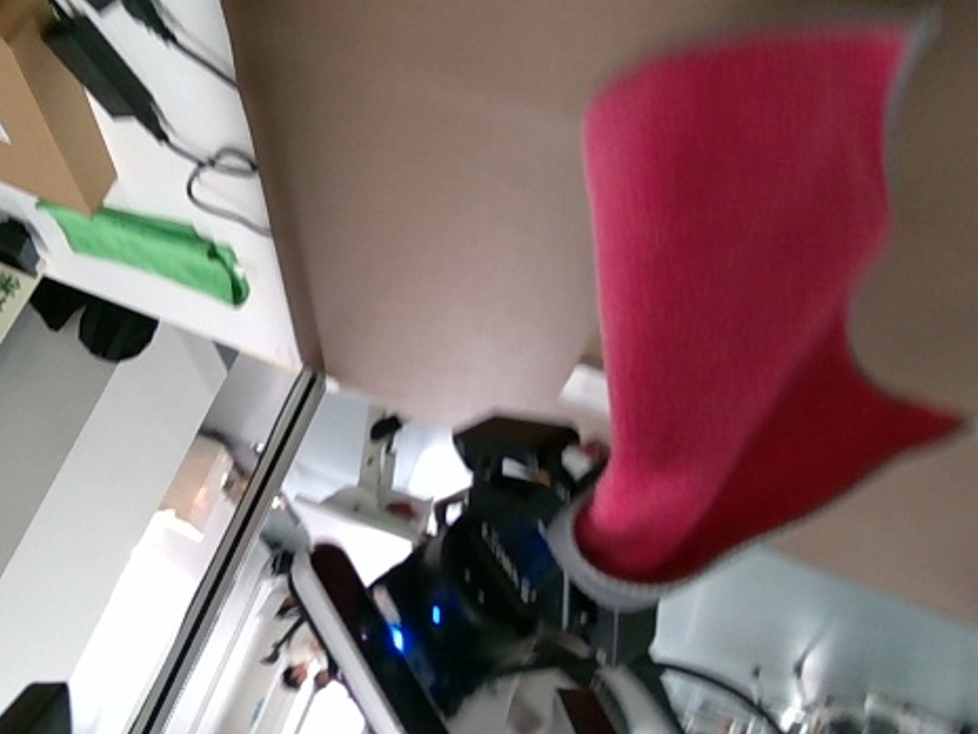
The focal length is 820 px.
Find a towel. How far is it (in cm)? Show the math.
Pixel: (747, 301)
Edge pixels: (701, 46), (775, 531)
Size in pixels = √((775 − 701)² + (531 − 46)²) = 491 px
Physical size ≈ 22.0 cm
Distance = focal length × physical size ÷ size in pixels = 820 × 22.0 ÷ 491 = 36.7 cm
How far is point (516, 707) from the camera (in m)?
0.38
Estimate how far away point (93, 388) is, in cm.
262.3
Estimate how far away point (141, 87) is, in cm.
82.2
